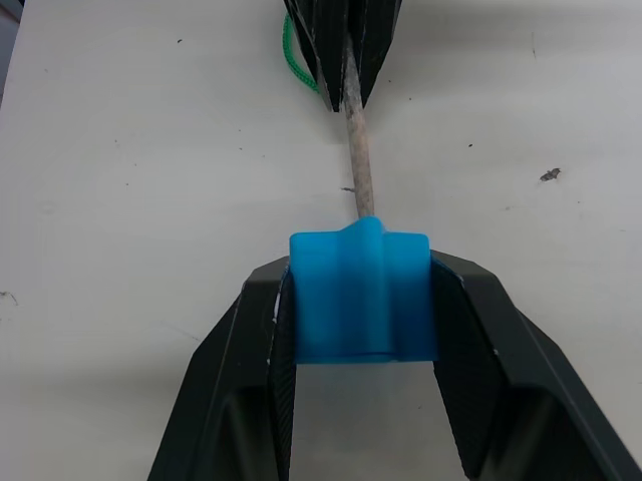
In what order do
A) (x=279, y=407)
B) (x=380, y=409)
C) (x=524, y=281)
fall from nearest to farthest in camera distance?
(x=279, y=407) < (x=380, y=409) < (x=524, y=281)

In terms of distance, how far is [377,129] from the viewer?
0.118 meters

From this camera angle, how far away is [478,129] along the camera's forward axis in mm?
120

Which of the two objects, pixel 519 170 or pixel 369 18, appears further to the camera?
pixel 519 170

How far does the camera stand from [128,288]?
103 millimetres

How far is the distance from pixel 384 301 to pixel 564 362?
0.032 metres

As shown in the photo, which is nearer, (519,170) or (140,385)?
(140,385)

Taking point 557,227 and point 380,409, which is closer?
point 380,409

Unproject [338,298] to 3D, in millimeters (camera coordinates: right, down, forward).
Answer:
(4, 12, 81)

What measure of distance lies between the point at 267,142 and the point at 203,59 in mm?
36

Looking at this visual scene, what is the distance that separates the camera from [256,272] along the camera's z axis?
8.3 centimetres

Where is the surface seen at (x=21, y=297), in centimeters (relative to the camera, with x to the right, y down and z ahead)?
(-7.8, 1.5, 10.1)

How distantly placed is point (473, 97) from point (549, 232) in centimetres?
4.8

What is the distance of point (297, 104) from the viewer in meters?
0.120

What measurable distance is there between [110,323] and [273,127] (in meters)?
0.070

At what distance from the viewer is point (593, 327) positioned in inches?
4.12

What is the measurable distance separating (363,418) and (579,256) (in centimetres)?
7.8

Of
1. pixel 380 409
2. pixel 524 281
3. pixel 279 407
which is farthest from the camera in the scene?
pixel 524 281

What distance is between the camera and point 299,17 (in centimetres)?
10.0

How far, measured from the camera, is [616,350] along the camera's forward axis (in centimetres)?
10.3

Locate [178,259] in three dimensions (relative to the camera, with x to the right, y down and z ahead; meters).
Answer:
(-0.038, 0.006, 0.105)

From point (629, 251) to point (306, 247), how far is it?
96 millimetres

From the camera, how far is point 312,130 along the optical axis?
11.8 centimetres
